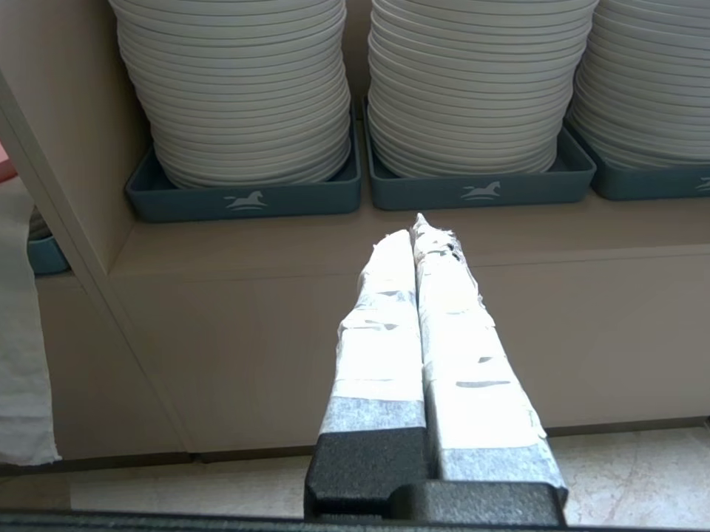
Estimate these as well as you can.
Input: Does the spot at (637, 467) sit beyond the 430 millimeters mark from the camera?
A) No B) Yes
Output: B
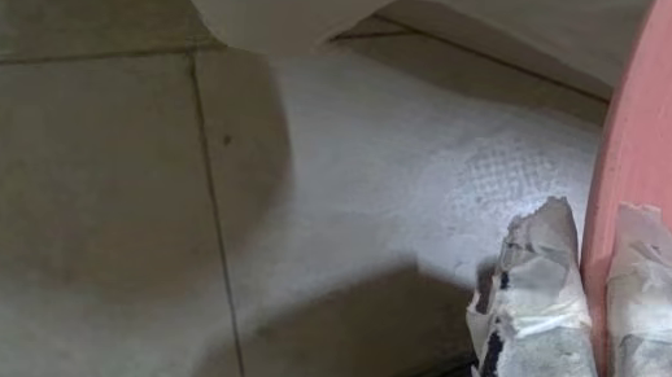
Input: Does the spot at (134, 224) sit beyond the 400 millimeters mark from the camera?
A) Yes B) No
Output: A
